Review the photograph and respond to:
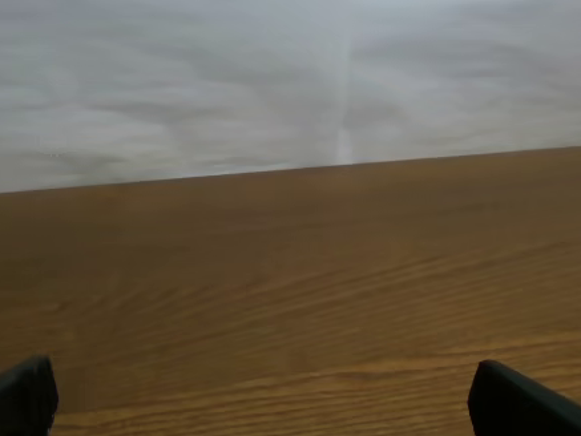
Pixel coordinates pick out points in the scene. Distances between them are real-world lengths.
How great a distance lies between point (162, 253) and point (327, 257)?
0.176 m

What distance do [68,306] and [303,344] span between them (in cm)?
21.3

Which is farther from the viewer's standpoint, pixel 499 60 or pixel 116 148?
pixel 499 60

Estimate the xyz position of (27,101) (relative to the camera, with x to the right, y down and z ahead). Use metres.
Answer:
(-0.337, -0.149, 0.528)

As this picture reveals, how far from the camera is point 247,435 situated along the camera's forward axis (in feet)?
0.890

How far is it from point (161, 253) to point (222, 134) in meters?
0.229

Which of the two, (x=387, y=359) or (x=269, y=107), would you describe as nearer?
(x=387, y=359)

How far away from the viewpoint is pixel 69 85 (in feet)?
1.751

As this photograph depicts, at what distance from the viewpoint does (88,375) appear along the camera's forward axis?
30.7 centimetres

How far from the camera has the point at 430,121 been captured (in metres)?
0.685

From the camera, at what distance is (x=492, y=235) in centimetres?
50.5

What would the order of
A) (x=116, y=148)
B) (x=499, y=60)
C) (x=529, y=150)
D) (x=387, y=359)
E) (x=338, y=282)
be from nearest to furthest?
(x=387, y=359) → (x=338, y=282) → (x=116, y=148) → (x=499, y=60) → (x=529, y=150)

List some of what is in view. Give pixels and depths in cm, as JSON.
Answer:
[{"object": "pale wall", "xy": [267, 67], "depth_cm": 58.6}]

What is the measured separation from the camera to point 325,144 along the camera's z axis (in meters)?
0.659

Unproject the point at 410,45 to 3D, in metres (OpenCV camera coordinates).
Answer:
(0.166, -0.240, 0.618)

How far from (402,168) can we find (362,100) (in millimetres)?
120

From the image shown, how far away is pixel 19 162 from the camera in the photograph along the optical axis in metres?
0.561

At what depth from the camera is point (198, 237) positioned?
0.483 metres
